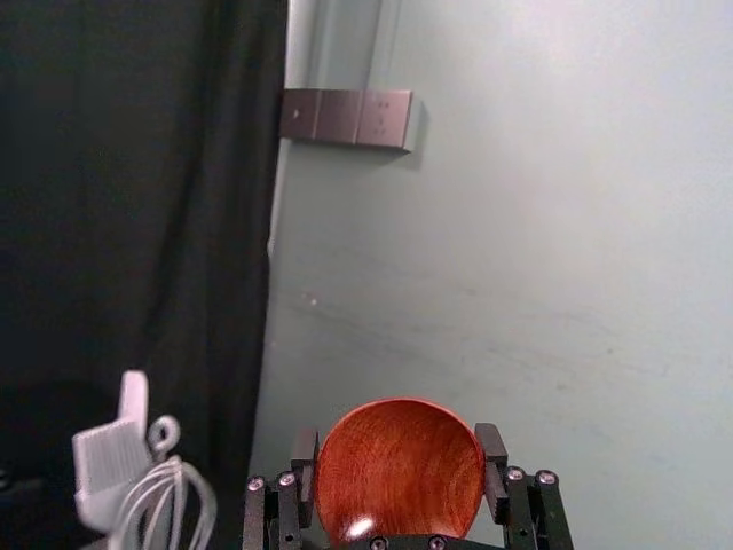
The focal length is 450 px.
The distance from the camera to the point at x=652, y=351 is 0.578 m.
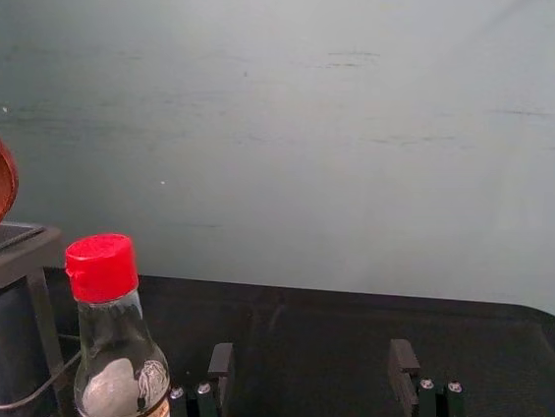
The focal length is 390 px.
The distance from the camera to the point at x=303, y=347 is 0.383 m.
